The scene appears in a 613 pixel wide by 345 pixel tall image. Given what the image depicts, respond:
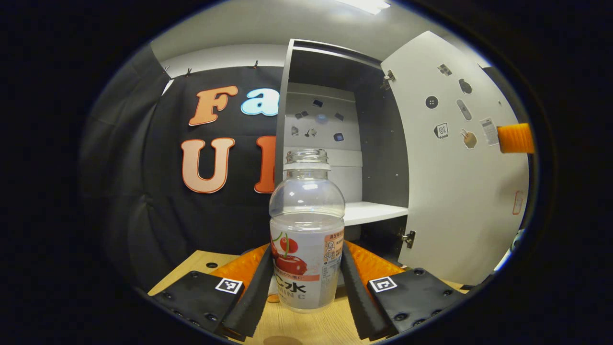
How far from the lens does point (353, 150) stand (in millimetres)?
615

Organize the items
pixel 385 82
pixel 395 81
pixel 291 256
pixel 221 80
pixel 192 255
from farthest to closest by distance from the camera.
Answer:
1. pixel 221 80
2. pixel 192 255
3. pixel 385 82
4. pixel 395 81
5. pixel 291 256

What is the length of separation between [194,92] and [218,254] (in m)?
1.091

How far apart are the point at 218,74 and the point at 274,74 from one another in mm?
393

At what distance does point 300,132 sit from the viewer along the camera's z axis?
58.1 cm

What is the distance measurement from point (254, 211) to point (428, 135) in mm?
729

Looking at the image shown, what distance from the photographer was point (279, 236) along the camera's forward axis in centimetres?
10.0

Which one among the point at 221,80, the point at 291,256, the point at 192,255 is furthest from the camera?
the point at 221,80

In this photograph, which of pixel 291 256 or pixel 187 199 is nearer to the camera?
pixel 291 256

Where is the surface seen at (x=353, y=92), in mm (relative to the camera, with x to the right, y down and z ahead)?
(246, -477, 649)

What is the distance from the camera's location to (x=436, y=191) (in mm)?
254

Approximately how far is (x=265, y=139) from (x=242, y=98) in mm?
347

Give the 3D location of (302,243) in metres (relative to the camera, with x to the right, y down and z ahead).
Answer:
(-0.002, 0.052, 0.094)

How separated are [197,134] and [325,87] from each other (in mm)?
709

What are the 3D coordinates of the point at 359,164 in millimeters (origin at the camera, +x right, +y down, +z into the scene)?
(227, -52, 607)

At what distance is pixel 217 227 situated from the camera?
2.048 feet

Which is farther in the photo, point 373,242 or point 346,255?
point 373,242

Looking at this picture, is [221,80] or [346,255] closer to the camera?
[346,255]

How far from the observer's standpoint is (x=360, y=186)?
605 millimetres

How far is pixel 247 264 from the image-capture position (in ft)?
0.306

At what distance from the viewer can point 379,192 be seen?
49.4cm

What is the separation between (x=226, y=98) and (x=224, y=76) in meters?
0.255

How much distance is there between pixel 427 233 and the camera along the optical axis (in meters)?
0.256
